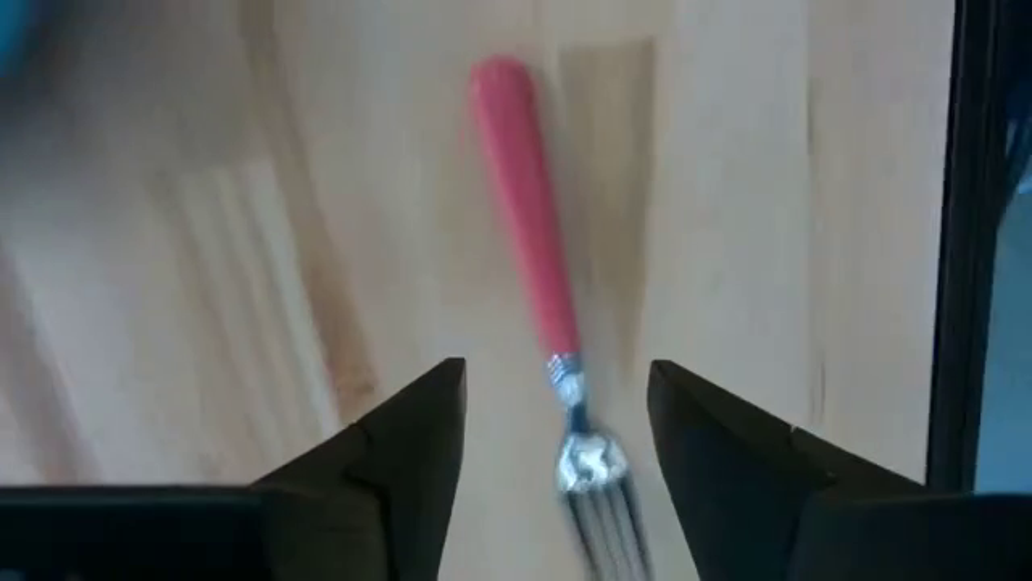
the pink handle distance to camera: 16.0 cm
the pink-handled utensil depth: 19.9 cm
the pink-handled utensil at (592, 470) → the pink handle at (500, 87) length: 14.1 cm
